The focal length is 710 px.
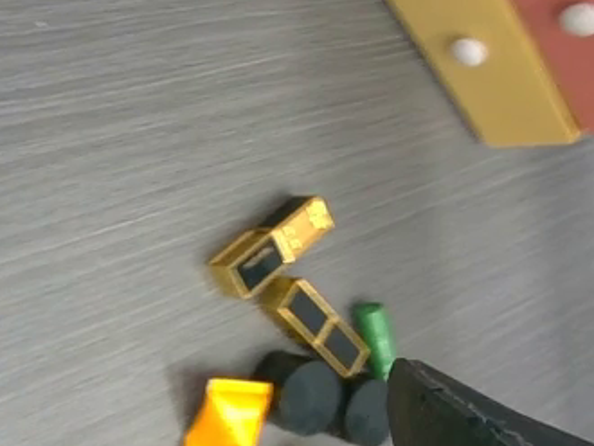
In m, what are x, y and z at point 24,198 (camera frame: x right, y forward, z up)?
(-0.130, 0.326, 0.012)

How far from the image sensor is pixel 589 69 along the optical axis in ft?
1.48

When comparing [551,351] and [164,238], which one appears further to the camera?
[551,351]

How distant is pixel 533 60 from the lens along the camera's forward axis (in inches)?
18.14

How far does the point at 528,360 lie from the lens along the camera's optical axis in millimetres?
603

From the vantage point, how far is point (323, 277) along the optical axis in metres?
0.45

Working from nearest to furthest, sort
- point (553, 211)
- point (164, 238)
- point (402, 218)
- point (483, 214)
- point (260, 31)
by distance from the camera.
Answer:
point (164, 238)
point (260, 31)
point (402, 218)
point (483, 214)
point (553, 211)

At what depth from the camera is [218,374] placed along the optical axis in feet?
1.32

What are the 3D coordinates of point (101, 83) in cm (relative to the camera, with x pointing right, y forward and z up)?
(-9.9, 35.3, 7.0)

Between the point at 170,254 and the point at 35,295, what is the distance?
0.259 ft

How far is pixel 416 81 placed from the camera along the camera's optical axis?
507mm

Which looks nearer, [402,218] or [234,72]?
[234,72]

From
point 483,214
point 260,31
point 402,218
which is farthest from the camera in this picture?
point 483,214

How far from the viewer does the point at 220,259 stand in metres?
0.39

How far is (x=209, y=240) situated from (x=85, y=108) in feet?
0.33

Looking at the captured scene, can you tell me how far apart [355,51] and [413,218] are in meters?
0.12

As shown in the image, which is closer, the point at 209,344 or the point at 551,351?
the point at 209,344

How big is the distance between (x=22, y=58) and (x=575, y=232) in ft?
1.61

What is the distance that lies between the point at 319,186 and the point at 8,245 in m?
0.20

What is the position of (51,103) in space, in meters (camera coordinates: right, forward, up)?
(-0.119, 0.335, 0.058)

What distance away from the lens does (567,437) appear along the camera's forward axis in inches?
4.03

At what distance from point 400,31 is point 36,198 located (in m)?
0.28

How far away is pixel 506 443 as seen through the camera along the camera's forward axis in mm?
99
